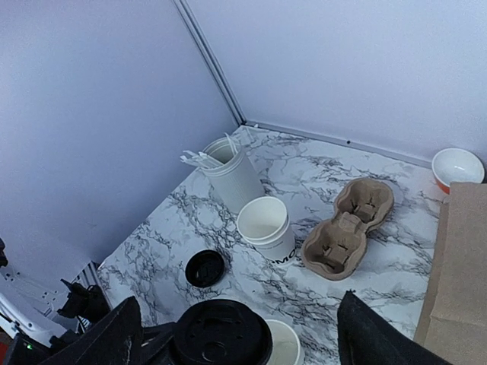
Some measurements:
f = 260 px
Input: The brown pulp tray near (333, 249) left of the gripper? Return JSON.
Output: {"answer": false}
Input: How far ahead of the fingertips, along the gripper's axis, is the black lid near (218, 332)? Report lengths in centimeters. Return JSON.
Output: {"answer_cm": 5.2}
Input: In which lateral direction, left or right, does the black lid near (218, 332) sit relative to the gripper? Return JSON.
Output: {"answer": "left"}
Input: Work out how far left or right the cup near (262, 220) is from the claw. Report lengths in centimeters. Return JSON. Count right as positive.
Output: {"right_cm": 4.7}
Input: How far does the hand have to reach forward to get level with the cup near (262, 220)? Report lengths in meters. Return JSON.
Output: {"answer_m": 0.330}
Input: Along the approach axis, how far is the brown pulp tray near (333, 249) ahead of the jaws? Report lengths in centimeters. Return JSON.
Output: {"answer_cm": 28.9}
